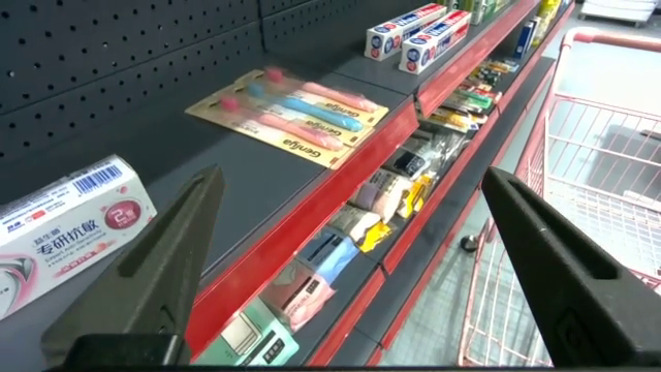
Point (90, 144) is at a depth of 16.5 inches.
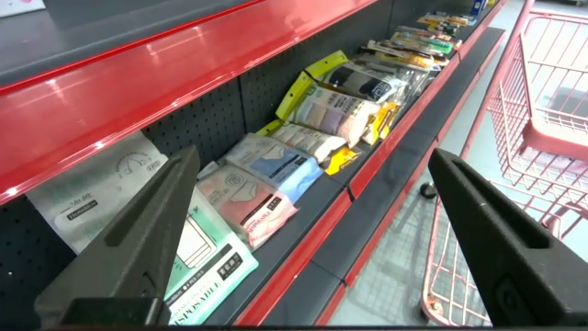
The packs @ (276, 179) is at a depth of 23.6 inches.
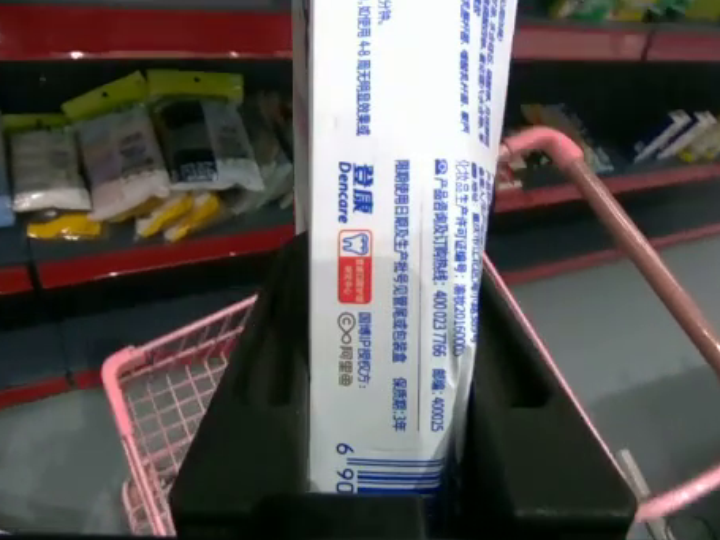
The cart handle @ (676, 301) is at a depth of 23.1 inches.
